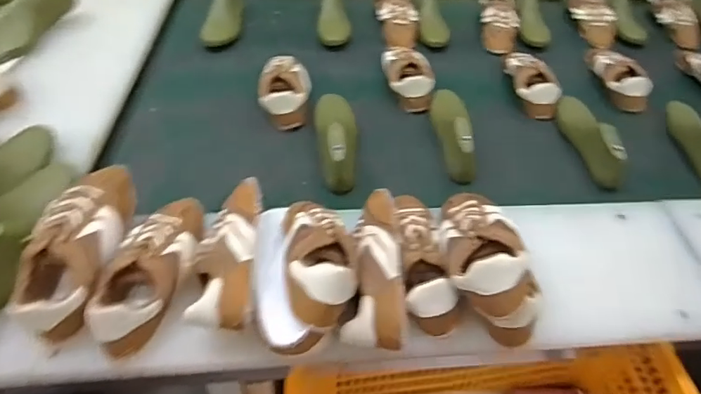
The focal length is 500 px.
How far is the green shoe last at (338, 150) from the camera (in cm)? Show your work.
Opposite edges: (329, 93), (345, 194)
Real size across the line of sight ≈ 20.0 cm
Size in the image = √((345 - 329)² + (194 - 93)²) = 102 px
Distance = focal length · real size / size in the image = 500 · 20.0 / 102 = 98.0 cm
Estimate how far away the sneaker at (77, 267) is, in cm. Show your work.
Opposite edges: (120, 167), (39, 339)
Real size across the line of sight ≈ 26.2 cm
Size in the image = √((120 - 39)² + (339 - 167)²) = 190 px
Distance = focal length · real size / size in the image = 500 · 26.2 / 190 = 68.9 cm
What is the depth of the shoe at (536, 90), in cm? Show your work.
Opposite edges: (518, 52), (552, 119)
Real size across the line of sight ≈ 17.8 cm
Size in the image = √((552 - 518)² + (119 - 52)²) = 75 px
Distance = focal length · real size / size in the image = 500 · 17.8 / 75 = 118.7 cm
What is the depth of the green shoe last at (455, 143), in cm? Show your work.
Opposite edges: (441, 89), (468, 184)
Real size across the line of sight ≈ 20.1 cm
Size in the image = √((468 - 441)² + (184 - 89)²) = 99 px
Distance = focal length · real size / size in the image = 500 · 20.1 / 99 = 101.5 cm
